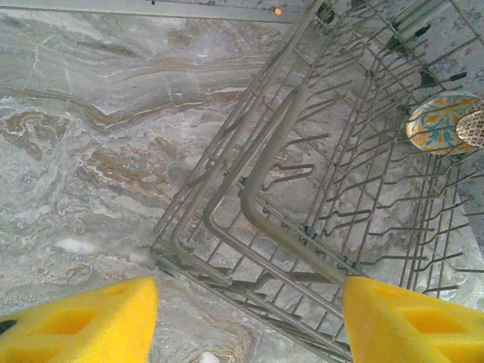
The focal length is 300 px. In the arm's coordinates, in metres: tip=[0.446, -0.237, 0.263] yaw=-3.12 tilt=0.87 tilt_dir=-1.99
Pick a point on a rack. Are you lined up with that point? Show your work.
Rack: at (302, 197)
Spot straight below the gripper: (141, 282)
Offset right in the picture ≈ 0.204 m
Offset up in the picture ≈ 0.113 m
Picture right, in the arm's axes = (cos(yaw), sin(yaw)) = (cos(-3.12), sin(-3.12)) = (-1.000, -0.022)
Picture up, in the arm's axes = (-sin(yaw), cos(yaw)) = (0.022, -1.000)
Move = offset right · picture right + offset up · picture up = 0.204 · (-1.000, -0.022) + 0.113 · (0.022, -1.000) = (-0.202, -0.117) m
Target = tip + move = (0.446, -0.237) + (-0.202, -0.117) = (0.244, -0.354) m
Distance to move = √((-0.202)² + (-0.117)²) = 0.233 m
Lined up (within 0.02 m)? 0.233 ≥ 0.02, so no
